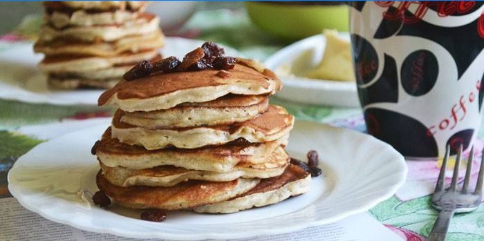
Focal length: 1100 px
The raisin located at 139,70 — real length? Answer: about 0.6 inches
The top pancake located at 187,88 — real length? Answer: about 3.5 inches
The pancake located at 184,156 — real length? Answer: about 3.7 inches
Compare the stack of pancakes located at 198,141 with the yellow butter piece located at 334,60: which one is closer to the camera? Answer: the stack of pancakes
how far the top pancake located at 187,88 from the stack of pancakes located at 198,141 Answer: about 1.1 inches
Width of the stack of pancakes located at 198,141 please. Answer: about 3.8 inches
The top pancake located at 187,88 is how far from the camera? Answer: about 21.3 inches
